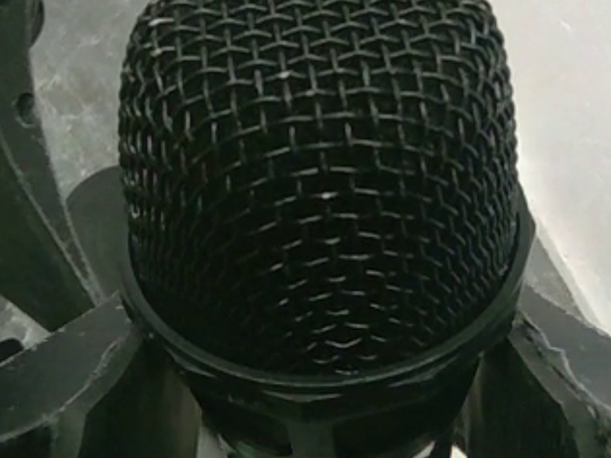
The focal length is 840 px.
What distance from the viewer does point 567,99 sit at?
2.152ft

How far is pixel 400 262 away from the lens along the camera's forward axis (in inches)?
3.44

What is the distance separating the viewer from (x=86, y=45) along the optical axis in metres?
0.537

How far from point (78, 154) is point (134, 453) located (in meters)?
0.429

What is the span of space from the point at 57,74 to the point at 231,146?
0.467 meters

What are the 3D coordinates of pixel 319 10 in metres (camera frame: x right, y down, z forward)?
(0.001, -0.022, 0.084)

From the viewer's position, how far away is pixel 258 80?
0.081m

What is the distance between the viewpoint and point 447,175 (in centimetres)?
8.6

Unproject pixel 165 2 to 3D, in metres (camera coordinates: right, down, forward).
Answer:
(-0.015, -0.024, 0.088)

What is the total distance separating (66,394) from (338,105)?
0.038 m

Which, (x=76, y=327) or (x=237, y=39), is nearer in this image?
(x=237, y=39)

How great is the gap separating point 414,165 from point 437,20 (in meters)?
0.016

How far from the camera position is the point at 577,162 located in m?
0.664

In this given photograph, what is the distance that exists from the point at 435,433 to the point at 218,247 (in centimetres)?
4.0

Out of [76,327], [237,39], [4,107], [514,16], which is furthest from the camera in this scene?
[514,16]

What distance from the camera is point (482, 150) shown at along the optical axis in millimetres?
89

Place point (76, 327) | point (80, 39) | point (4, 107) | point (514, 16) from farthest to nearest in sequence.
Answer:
point (514, 16) → point (80, 39) → point (4, 107) → point (76, 327)

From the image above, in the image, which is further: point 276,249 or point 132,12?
point 132,12

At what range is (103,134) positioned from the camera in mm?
515

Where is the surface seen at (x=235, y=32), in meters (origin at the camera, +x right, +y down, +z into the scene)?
(-0.007, -0.020, 0.084)

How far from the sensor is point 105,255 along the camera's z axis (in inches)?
17.86

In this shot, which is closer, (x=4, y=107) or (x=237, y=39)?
(x=237, y=39)
